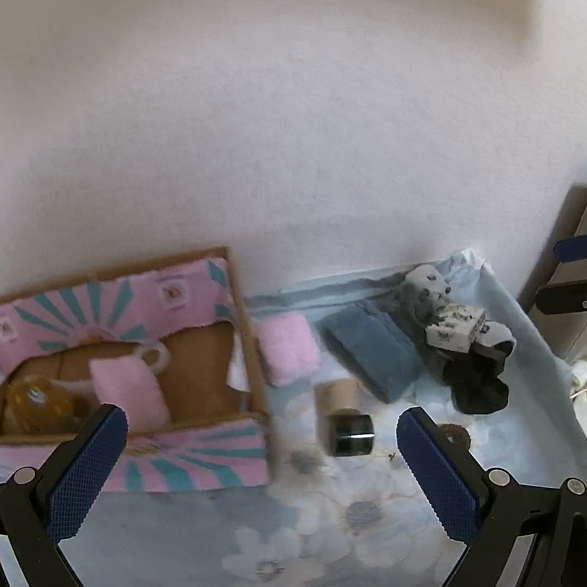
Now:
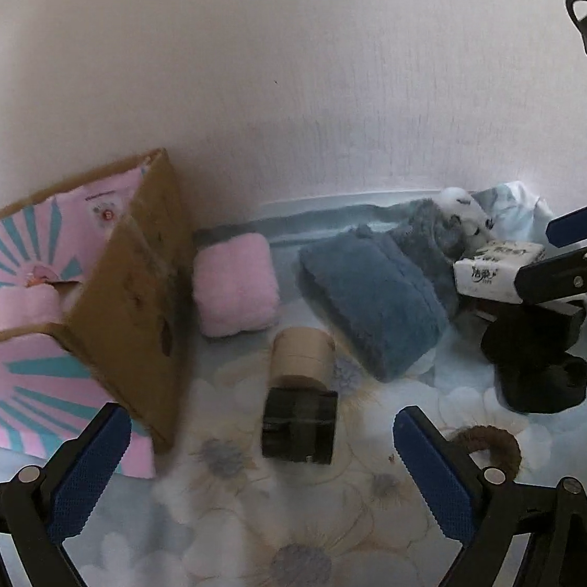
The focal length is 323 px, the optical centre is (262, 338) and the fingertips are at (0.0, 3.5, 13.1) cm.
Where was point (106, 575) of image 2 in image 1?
[245, 555]
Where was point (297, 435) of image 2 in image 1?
[354, 445]
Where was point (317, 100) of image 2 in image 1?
[338, 208]
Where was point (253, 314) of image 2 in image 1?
[304, 369]
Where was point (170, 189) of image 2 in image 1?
[233, 277]
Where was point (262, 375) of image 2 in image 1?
[313, 406]
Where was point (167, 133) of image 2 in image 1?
[225, 230]
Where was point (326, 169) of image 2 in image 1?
[338, 255]
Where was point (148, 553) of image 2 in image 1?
[275, 531]
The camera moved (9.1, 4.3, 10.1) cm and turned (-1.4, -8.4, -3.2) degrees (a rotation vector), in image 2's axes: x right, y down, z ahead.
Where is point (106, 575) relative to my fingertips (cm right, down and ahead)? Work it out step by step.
Match in image 1: (245, 555)
Lens distortion: too large to triangulate
Estimated depth ≈ 12.0 cm
Right of the camera ≈ -8.1 cm
Down from the camera ≈ 12.4 cm
Offset = (right, down, depth) − fingertips = (-8.1, 12.4, 12.0) − (0.0, 3.5, 13.1) = (-8.1, 8.9, -1.1) cm
Between the fingers? no
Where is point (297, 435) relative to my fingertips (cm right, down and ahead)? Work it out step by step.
Match in image 1: (354, 445)
Lens distortion: too large to triangulate
Estimated depth ≈ 14.2 cm
Right of the camera = (x − centre x) × depth / focal length = (297 − 262) × 14.2 / 323 = 1.5 cm
Down from the camera = (y − centre y) × depth / focal length = (435 − 338) × 14.2 / 323 = 4.3 cm
Offset = (right, down, depth) − fingertips = (1.5, 4.3, 14.2) − (0.0, 3.5, 13.1) = (1.5, 0.8, 1.1) cm
Between the fingers? maybe
